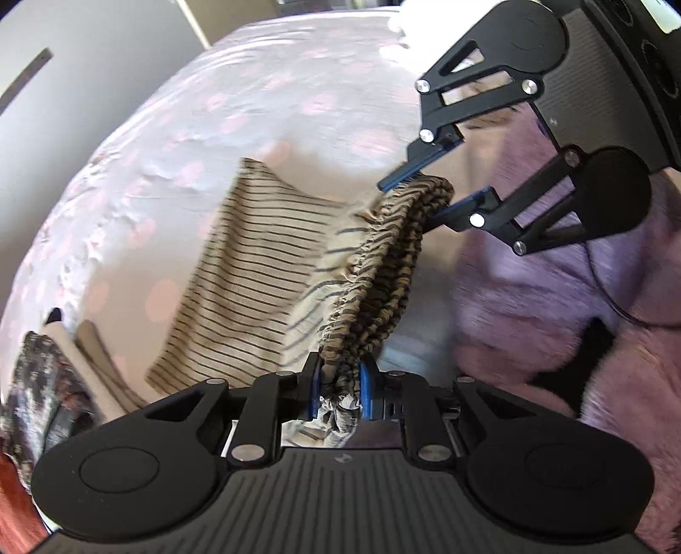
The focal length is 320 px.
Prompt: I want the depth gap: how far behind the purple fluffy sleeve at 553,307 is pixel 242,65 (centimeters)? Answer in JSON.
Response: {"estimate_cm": 48.7}

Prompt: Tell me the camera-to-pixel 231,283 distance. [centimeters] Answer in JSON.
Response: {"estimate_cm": 38.6}

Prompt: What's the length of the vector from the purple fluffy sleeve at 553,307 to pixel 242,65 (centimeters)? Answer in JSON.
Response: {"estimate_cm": 94.2}

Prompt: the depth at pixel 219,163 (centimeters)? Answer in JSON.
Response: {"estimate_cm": 53.0}

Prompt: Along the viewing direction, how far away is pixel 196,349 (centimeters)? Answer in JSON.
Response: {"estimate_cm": 36.8}

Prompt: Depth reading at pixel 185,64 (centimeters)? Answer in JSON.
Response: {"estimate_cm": 139.6}

